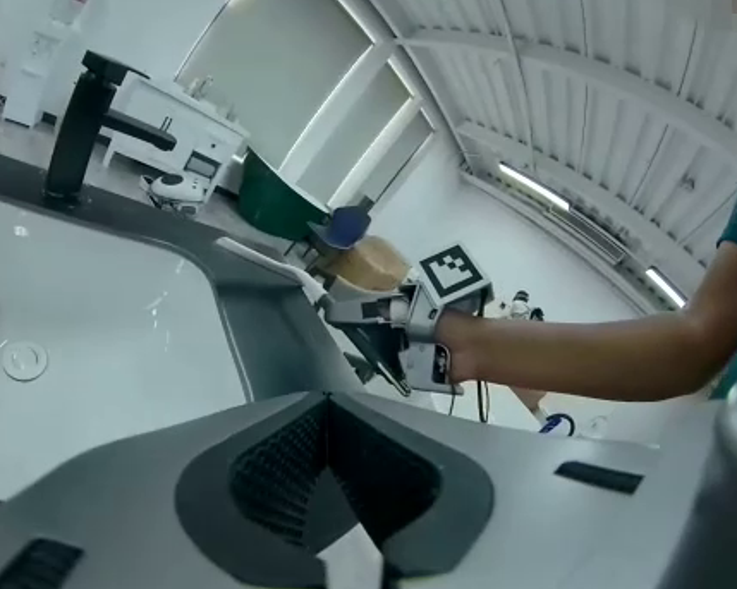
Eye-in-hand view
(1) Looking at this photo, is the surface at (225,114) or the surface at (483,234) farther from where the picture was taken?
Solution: Of the surface at (225,114) and the surface at (483,234), the more remote from the camera is the surface at (483,234).
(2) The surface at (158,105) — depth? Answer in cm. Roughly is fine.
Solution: In camera coordinates, the surface at (158,105) has a depth of 126 cm.
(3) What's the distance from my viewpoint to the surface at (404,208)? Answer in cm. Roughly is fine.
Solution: The camera's distance to the surface at (404,208) comes out to 472 cm.
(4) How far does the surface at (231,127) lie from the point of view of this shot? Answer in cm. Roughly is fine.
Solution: The surface at (231,127) lies at roughly 175 cm from the camera.
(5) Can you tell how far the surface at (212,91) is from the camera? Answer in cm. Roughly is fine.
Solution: The surface at (212,91) lies at roughly 182 cm from the camera.
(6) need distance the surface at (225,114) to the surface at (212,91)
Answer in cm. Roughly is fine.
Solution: The Euclidean distance from the surface at (225,114) to the surface at (212,91) measures 30 cm.
